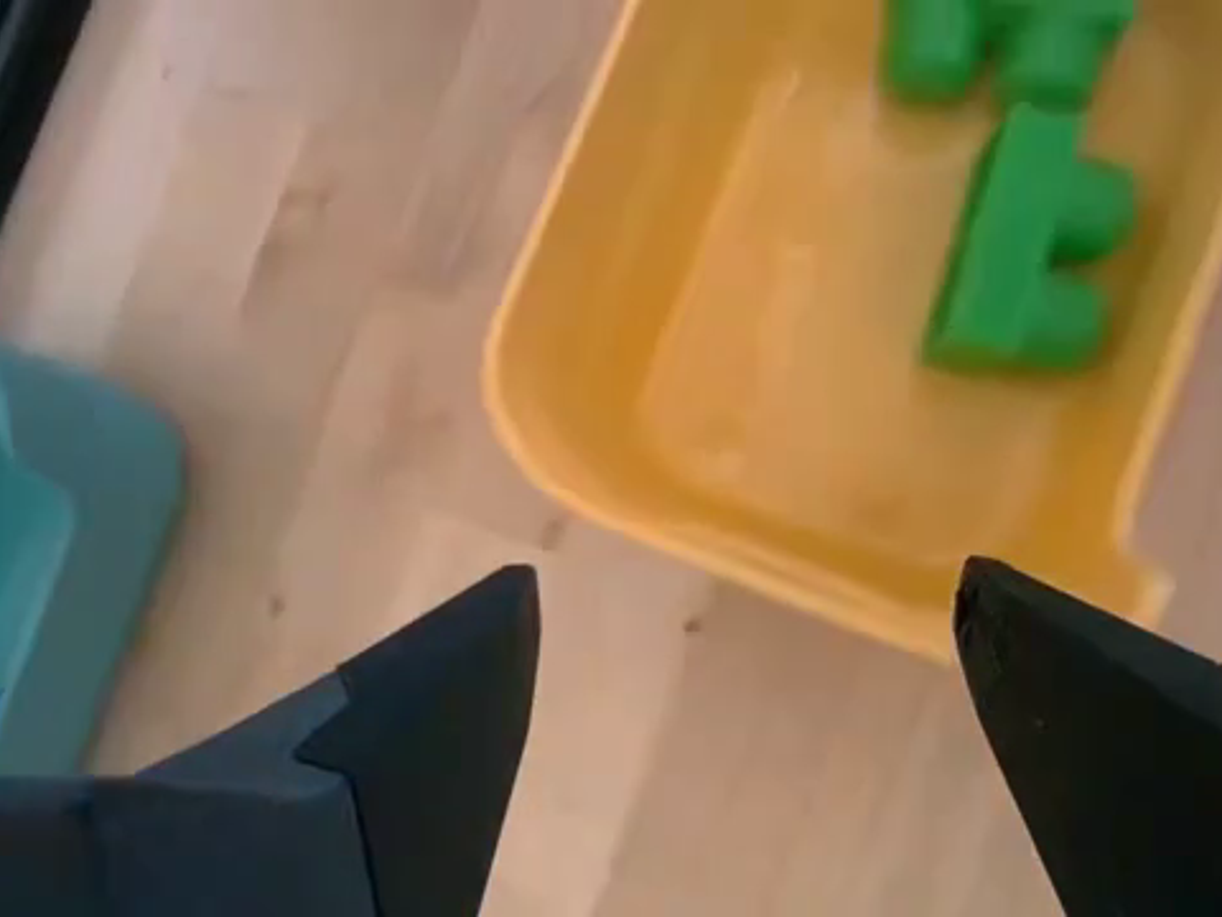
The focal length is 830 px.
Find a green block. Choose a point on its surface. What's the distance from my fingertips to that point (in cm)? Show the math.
Where the fingertips would meet: at (747, 611), depth ≈ 11.0 cm
Green block: at (1017, 319), depth ≈ 20.6 cm
Forward = object depth − fingertip depth = 20.6 − 11.0 = 9.6 cm
Right of the fingertips ≈ 7.6 cm
Down from the fingertips ≈ -5.6 cm
Total distance = √(forward² + right² + down²) = √(9.6² + 7.6² + (-5.6)²) = 13.5 cm
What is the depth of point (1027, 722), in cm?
8.8
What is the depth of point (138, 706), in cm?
27.7
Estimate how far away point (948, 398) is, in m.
0.237
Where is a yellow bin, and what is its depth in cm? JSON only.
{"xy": [724, 411], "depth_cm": 24.8}
